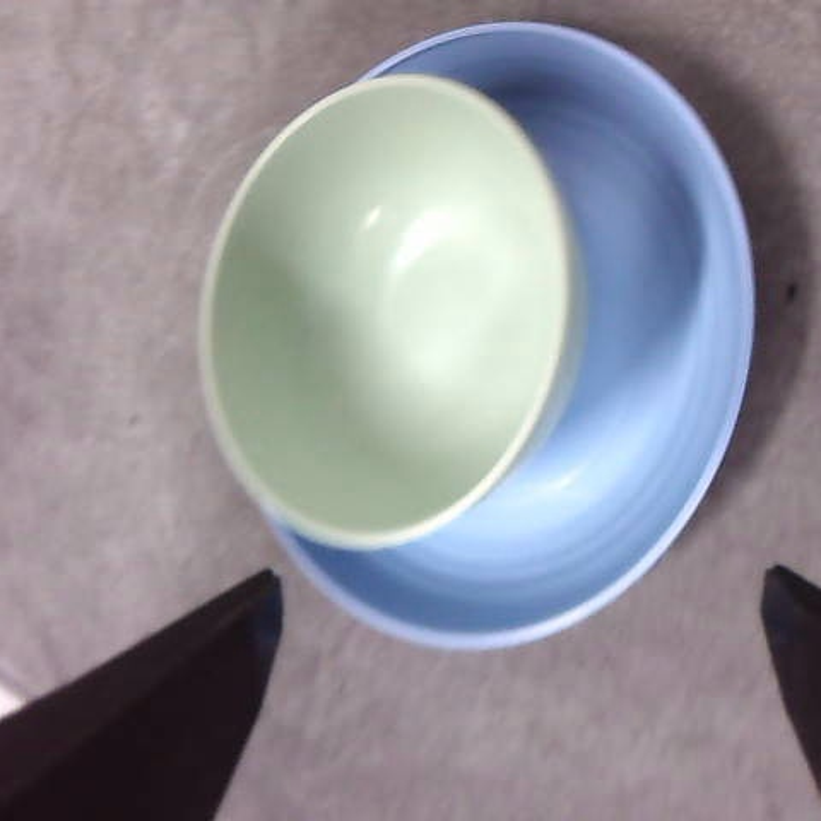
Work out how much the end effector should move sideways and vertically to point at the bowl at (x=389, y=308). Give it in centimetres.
Left: 5.0 cm, then up: 0.2 cm.

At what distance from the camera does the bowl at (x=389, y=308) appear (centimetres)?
29.0 cm.

